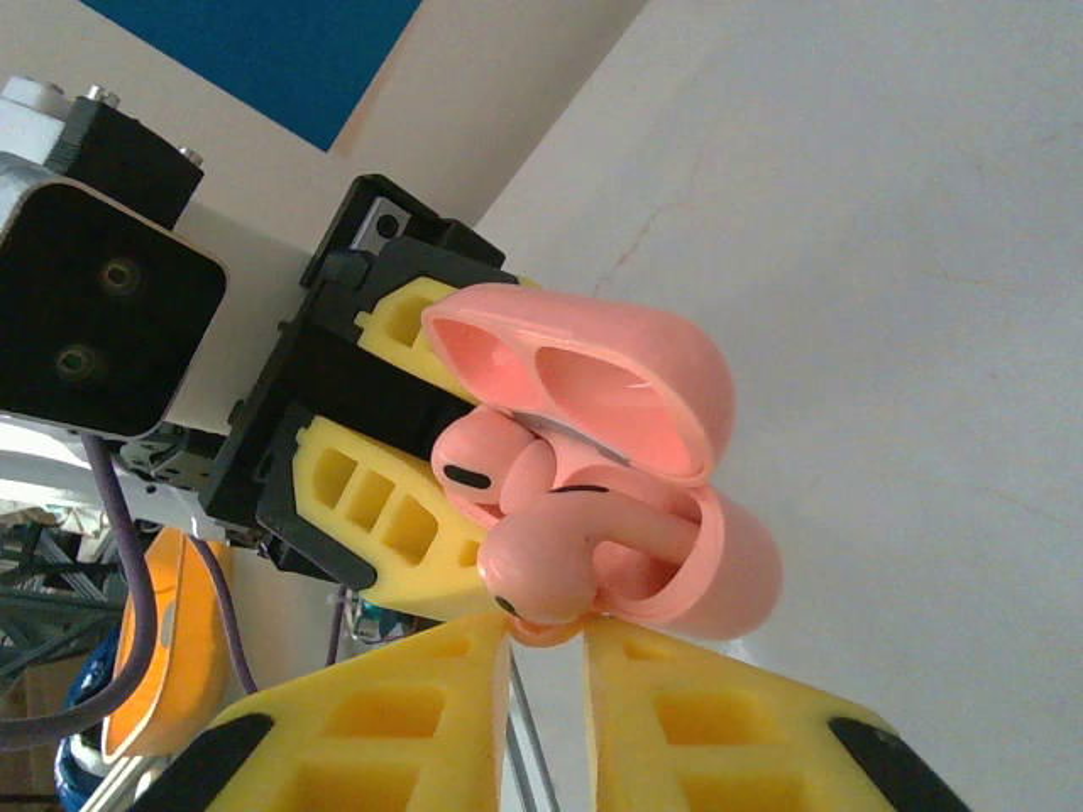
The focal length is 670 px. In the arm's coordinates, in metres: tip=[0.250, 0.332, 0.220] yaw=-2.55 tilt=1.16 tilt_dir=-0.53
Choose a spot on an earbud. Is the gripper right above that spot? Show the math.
Earbud: at (535, 559)
Where the gripper would land: (980, 724)
Gap right in the image ≈ 0.013 m (measured parallel to the ground, though from here the point appears left of the landing spot)
Gap up in the image ≈ 0.006 m
Image right, in the arm's axes = (cos(yaw), sin(yaw)) = (cos(-2.55), sin(-2.55)) = (-0.830, -0.558)
Image up, in the arm's axes = (-sin(yaw), cos(yaw)) = (0.558, -0.830)
Move = gap right × image right + gap up × image up = 0.013 × (-0.830, -0.558) + 0.006 × (0.558, -0.830) = (-0.007, -0.012) m
New position = tip + move = (0.250, 0.332) + (-0.007, -0.012) = (0.243, 0.320) m
Length of the move = √((-0.007)² + (-0.012)²) = 0.014 m
Lined up (within 0.02 m)? 0.014 < 0.02, so yes
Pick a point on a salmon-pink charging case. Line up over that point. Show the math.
Salmon-pink charging case: at (621, 384)
Where the gripper would land: (980, 724)
Gap right in the image ≈ 0.023 m (measured parallel to the ground, though from here the point appears left of the landing spot)
Gap up in the image ≈ 0.029 m
Image right, in the arm's axes = (cos(yaw), sin(yaw)) = (cos(-2.55), sin(-2.55)) = (-0.830, -0.558)
Image up, in the arm's axes = (-sin(yaw), cos(yaw)) = (0.558, -0.830)
Move = gap right × image right + gap up × image up = 0.023 × (-0.830, -0.558) + 0.029 × (0.558, -0.830) = (-0.003, -0.037) m
New position = tip + move = (0.250, 0.332) + (-0.003, -0.037) = (0.247, 0.295) m
Length of the move = √((-0.003)² + (-0.037)²) = 0.037 m
Lined up already (within 0.02 m)? 0.037 ≥ 0.02, so no
